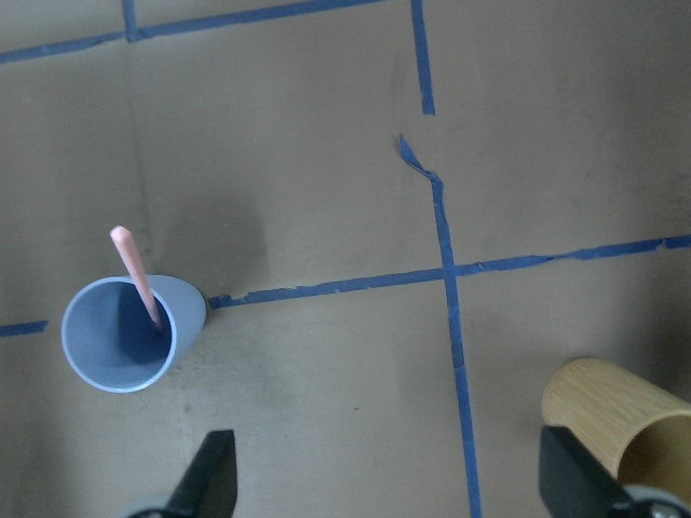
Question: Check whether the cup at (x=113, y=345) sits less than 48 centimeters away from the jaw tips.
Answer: yes

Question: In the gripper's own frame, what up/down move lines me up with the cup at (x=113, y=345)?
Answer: 2.9 centimeters down

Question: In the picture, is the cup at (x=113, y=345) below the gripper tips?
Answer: no

